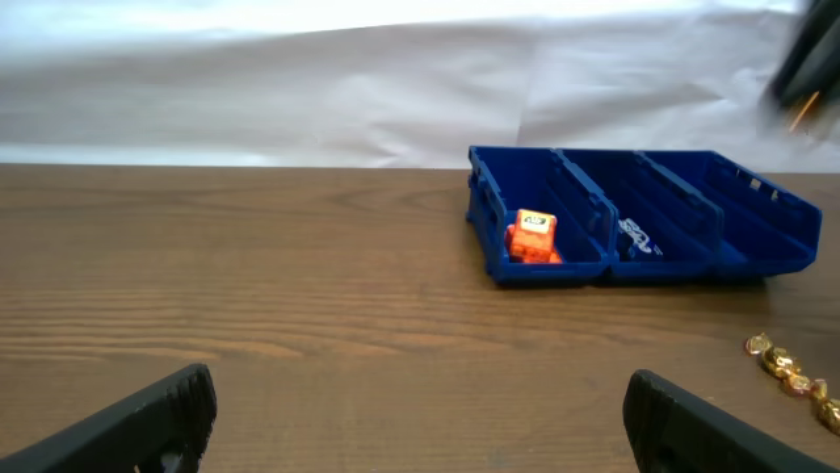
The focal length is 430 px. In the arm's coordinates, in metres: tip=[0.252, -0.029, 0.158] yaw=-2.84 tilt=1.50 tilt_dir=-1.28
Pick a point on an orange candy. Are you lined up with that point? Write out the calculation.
Orange candy: at (532, 237)
Going straight down, the gripper lands: below the picture
Offset right in the picture ≈ 0.101 m
Offset up in the picture ≈ 0.275 m
Picture right, in the arm's axes = (cos(yaw), sin(yaw)) = (cos(-2.84), sin(-2.84)) = (-0.955, -0.297)
Picture up, in the arm's axes = (-sin(yaw), cos(yaw)) = (0.297, -0.955)
Move = offset right × picture right + offset up × picture up = 0.101 × (-0.955, -0.297) + 0.275 × (0.297, -0.955) = (-0.015, -0.293) m
Target = tip + move = (0.252, -0.029) + (-0.015, -0.293) = (0.237, -0.322) m
Length of the move = √((-0.015)² + (-0.293)²) = 0.293 m
Lined up (within 0.02 m)? 0.293 ≥ 0.02, so no
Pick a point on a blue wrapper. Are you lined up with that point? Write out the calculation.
Blue wrapper: at (637, 237)
Going straight down, the gripper lands: below the picture
Offset right in the picture ≈ 0.212 m
Offset up in the picture ≈ 0.306 m
Picture right, in the arm's axes = (cos(yaw), sin(yaw)) = (cos(-2.84), sin(-2.84)) = (-0.955, -0.297)
Picture up, in the arm's axes = (-sin(yaw), cos(yaw)) = (0.297, -0.955)
Move = offset right × picture right + offset up × picture up = 0.212 × (-0.955, -0.297) + 0.306 × (0.297, -0.955) = (-0.112, -0.355) m
Target = tip + move = (0.252, -0.029) + (-0.112, -0.355) = (0.140, -0.384) m
Length of the move = √((-0.112)² + (-0.355)²) = 0.372 m
Lined up (within 0.02 m)? 0.372 ≥ 0.02, so no
